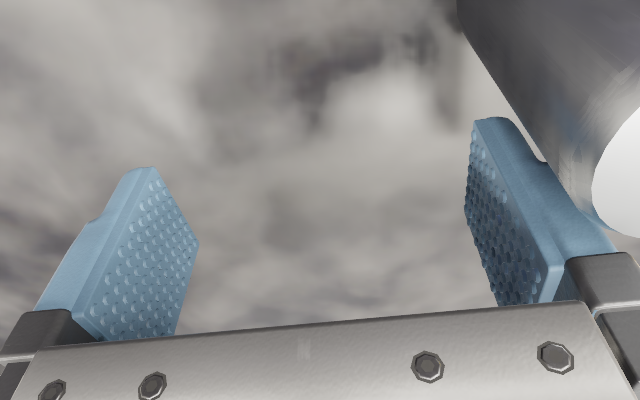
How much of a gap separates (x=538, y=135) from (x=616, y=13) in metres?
0.022

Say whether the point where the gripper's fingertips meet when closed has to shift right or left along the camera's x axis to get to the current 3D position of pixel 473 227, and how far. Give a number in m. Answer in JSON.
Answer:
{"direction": "right", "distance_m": 0.049}

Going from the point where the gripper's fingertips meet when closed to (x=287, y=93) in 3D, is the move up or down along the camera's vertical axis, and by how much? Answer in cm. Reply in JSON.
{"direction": "up", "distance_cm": 3.3}

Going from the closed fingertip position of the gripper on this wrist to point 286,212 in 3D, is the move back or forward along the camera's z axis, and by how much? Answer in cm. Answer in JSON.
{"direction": "forward", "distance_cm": 4.7}

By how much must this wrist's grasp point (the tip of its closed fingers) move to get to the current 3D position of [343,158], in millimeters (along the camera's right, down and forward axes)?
(10, -13, 26)

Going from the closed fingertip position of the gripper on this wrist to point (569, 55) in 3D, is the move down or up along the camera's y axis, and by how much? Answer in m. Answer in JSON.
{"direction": "up", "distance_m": 0.020}

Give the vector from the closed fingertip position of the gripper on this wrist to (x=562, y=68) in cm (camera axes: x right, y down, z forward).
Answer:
(4.0, -1.8, -6.6)

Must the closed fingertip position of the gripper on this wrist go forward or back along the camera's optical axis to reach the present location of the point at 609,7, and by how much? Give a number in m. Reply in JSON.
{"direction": "back", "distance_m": 0.070}

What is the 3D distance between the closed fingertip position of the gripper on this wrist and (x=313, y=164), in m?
0.030

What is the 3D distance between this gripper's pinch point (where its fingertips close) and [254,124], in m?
0.037

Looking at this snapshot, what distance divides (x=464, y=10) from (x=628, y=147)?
0.069 metres

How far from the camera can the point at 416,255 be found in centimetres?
19.8

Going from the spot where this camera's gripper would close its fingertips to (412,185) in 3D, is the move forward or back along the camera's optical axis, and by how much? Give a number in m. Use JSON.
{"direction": "forward", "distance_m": 0.035}

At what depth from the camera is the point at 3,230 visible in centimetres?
18.7

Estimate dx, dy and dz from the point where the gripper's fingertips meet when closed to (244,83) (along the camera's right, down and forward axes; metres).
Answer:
(-0.025, -0.036, 0.004)

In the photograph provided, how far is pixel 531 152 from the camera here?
9.9 centimetres

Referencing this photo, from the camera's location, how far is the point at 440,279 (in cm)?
21.2

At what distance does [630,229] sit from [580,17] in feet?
0.121

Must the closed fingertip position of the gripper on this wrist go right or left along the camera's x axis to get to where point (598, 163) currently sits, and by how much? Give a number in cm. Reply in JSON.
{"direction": "right", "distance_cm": 4.2}

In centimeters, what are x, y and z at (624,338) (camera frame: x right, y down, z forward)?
(4.8, 2.2, 6.4)
